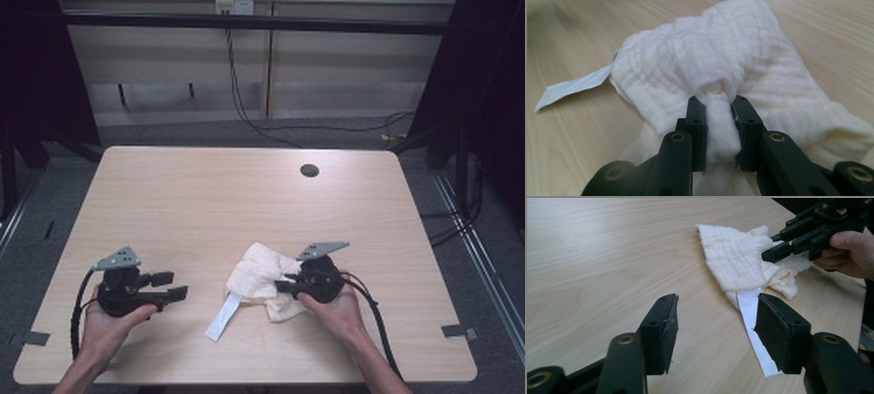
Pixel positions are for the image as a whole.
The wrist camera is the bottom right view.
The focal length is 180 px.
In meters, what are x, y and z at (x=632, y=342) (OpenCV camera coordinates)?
(-0.026, 0.018, 0.067)

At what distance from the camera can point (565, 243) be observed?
0.613ft

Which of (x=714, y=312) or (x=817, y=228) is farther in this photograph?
(x=817, y=228)

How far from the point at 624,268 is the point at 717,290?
0.360ft

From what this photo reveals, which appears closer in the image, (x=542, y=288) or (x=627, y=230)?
(x=542, y=288)

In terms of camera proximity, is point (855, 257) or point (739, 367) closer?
point (739, 367)

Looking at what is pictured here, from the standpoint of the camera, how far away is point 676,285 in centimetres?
20.3

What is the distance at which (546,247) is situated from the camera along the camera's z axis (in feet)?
0.58

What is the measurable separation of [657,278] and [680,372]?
0.10 m

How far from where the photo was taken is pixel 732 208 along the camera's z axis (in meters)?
0.39

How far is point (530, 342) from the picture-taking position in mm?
127

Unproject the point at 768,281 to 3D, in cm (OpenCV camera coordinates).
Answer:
(9.5, -2.0, 24.7)

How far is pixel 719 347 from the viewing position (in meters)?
0.17

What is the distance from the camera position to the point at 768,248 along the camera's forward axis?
0.861ft

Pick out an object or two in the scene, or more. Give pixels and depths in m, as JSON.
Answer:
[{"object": "cloth", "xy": [736, 259], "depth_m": 0.239}]

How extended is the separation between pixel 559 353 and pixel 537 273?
0.268 feet

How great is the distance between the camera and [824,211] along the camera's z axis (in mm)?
243
